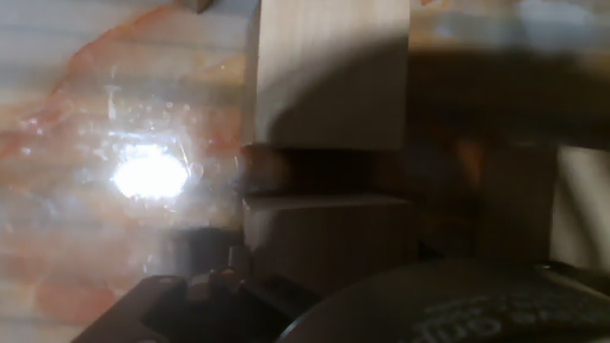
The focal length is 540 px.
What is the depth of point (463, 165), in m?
0.271
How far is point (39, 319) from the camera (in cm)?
25.4
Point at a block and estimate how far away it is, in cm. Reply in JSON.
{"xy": [327, 51], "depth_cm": 21.1}
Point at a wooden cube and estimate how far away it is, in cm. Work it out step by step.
Position in the image: (325, 240)
Endpoints: (249, 247), (416, 242)
Size in pixels = sqrt((416 - 249)^2 + (247 - 242)^2) = 167 px
Real size ≈ 5.9 cm
Depth = focal length * real size / size in pixels = 540 * 5.9 / 167 = 19.1 cm
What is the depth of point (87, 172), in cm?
25.9
